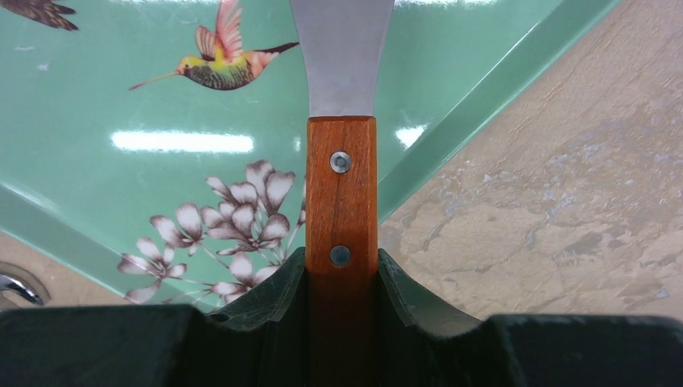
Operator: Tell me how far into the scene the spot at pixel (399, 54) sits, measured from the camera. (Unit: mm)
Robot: 163
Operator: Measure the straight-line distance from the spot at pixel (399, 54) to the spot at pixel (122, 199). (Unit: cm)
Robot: 16.9
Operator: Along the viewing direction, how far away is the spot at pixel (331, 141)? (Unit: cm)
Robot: 10.5
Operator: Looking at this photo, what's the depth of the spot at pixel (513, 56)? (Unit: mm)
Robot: 164
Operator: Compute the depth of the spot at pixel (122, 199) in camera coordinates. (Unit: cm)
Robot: 19.6
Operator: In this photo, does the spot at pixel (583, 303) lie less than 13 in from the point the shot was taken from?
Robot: yes
